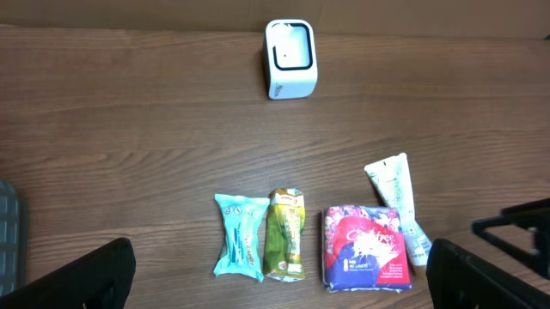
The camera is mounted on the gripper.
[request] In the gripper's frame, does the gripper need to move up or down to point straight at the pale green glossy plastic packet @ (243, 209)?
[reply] down
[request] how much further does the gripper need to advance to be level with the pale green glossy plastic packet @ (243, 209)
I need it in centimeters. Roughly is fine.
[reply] 28
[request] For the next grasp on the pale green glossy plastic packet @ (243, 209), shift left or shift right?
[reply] left
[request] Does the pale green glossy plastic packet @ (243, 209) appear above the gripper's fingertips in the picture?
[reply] yes
